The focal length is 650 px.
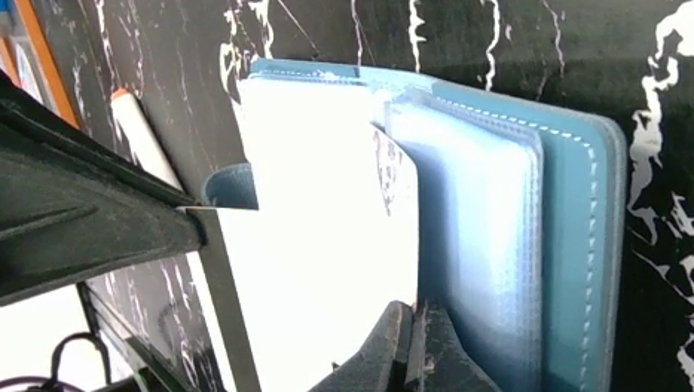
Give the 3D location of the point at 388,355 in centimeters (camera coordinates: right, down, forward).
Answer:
(0.7, 2.6, 10.4)

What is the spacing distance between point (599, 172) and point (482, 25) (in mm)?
46

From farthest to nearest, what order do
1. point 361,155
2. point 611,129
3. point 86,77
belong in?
point 86,77
point 361,155
point 611,129

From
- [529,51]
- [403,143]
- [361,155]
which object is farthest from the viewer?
[361,155]

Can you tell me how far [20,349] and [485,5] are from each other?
0.829 meters

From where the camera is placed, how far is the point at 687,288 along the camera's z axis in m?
0.105

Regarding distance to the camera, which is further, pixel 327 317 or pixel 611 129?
pixel 327 317

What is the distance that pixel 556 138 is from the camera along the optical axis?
11.0 cm

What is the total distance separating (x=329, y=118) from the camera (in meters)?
0.186

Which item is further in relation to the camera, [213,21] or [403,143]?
[213,21]

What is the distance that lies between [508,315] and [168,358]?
1.487 feet

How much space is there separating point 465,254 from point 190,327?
0.332 metres

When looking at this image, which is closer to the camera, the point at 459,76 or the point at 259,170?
the point at 459,76

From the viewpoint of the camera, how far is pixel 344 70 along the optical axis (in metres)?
0.181

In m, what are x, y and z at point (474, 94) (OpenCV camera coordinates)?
(0.027, -0.021, 0.133)

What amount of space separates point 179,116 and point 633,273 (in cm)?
26.0

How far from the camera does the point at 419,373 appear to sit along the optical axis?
0.095 meters

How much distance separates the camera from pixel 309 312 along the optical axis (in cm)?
22.5

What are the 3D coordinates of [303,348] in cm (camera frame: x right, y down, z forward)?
(-1.5, 5.6, 23.7)

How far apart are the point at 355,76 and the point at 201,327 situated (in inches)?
10.68

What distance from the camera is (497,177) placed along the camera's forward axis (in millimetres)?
119

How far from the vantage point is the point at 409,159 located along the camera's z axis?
0.473 feet

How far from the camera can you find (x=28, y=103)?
237mm
